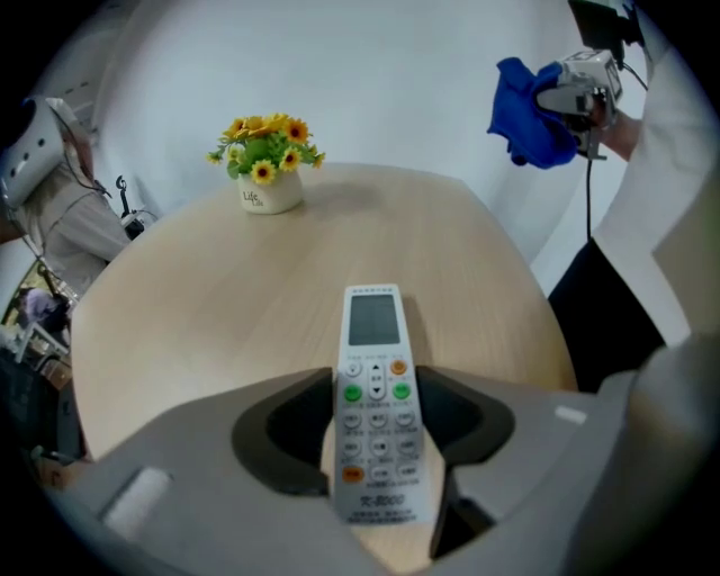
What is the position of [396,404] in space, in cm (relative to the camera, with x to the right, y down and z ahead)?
(1.7, 6.3, 7.8)

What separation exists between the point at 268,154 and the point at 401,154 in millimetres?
546

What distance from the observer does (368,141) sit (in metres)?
0.54

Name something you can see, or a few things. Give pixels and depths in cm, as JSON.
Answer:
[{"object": "remote", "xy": [375, 394], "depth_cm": 8.3}]

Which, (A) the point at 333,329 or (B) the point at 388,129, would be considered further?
(B) the point at 388,129

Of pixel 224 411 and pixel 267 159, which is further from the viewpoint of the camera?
pixel 267 159

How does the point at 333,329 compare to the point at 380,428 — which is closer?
the point at 380,428

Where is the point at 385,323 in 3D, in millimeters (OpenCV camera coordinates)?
(14, 25, 108)

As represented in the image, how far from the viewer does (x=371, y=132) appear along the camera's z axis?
1.684ft

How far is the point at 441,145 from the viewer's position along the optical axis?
0.50 m

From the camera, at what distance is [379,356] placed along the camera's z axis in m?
0.10

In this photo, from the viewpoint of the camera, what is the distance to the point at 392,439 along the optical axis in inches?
2.60

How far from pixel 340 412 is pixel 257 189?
337 millimetres

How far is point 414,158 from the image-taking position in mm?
554

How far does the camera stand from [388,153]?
1.845 ft

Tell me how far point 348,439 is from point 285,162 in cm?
32.3

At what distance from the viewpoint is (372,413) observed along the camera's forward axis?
0.08 meters

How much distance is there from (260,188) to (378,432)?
351 mm
